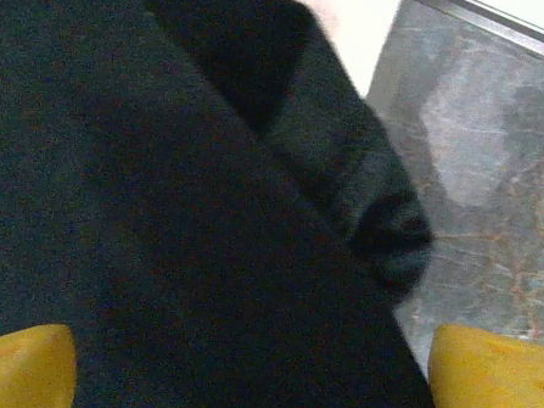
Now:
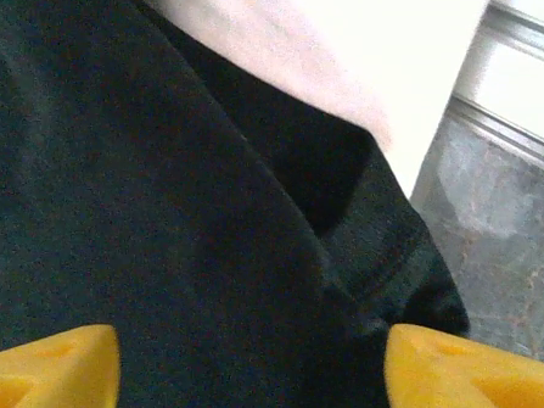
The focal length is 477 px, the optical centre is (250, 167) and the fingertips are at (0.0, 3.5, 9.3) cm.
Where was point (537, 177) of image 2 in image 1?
[518, 60]
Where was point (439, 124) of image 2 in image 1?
[399, 7]
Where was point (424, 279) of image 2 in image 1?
[380, 189]
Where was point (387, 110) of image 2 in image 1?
out of view
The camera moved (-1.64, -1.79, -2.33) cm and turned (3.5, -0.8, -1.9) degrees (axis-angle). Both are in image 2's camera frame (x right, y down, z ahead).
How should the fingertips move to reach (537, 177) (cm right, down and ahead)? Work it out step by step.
Match in image 1: (518, 60)
Lens distortion: small
Without the rotation = (518, 60) rotated by (-3.5, 0.8, 1.9) degrees = (527, 98)
Parallax in y = 98 - 177 = -79 px
Pixels from centre = 98 - 167 = -69 px
Depth = (focal length * move down - pixels from centre * move ahead) / parallax = (477 * (-1.79) - (-69) * (-2.33)) / (-79) = (-853.83 - 160.77) / (-79) = -1014.6 / (-79) = 12.8 cm
Right of the camera = (x - centre x) * depth / focal length = (537 - 250) * 12.8 / 477 = 7.7 cm
Down from the camera = (y - centre y) * depth / focal length = (177 - 167) * 12.8 / 477 = 0.3 cm
Offset = (right, down, depth) - fingertips = (7.7, 0.3, 12.8) - (0.0, 3.5, 9.3) = (7.7, -3.2, 3.5) cm
Between the fingers? no
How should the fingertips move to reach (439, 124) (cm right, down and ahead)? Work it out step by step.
Match in image 1: (399, 7)
Lens distortion: small
Without the rotation = (399, 7) rotated by (-3.5, 0.8, 1.9) degrees = (408, 43)
Parallax in y = 43 - 124 = -81 px
Pixels from centre = 43 - 167 = -124 px
Depth = (focal length * move down - pixels from centre * move ahead) / parallax = (477 * (-1.79) - (-124) * (-2.33)) / (-81) = (-853.83 - 288.92) / (-81) = -1142.75 / (-81) = 14.1 cm
Right of the camera = (x - centre x) * depth / focal length = (439 - 250) * 14.1 / 477 = 5.6 cm
Down from the camera = (y - centre y) * depth / focal length = (124 - 167) * 14.1 / 477 = -1.3 cm
Offset = (right, down, depth) - fingertips = (5.6, -1.3, 14.1) - (0.0, 3.5, 9.3) = (5.6, -4.8, 4.8) cm
Between the fingers? no
